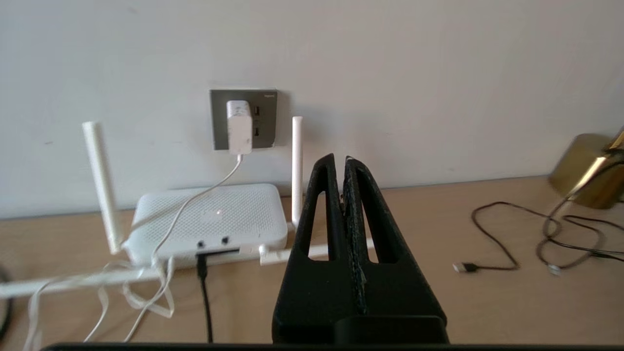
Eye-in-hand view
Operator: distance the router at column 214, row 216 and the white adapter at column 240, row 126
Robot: approx 13.1 cm
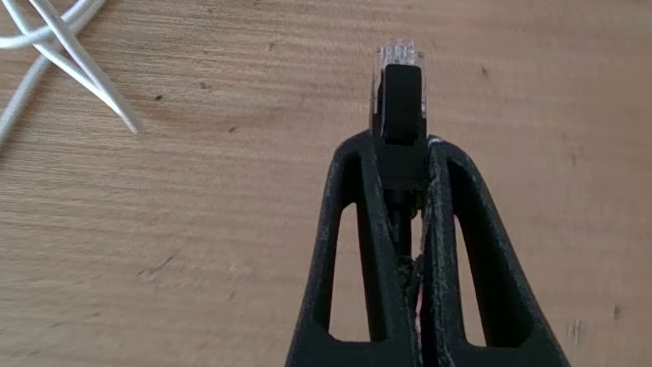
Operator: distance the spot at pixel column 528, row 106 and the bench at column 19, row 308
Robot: approx 15.3 cm
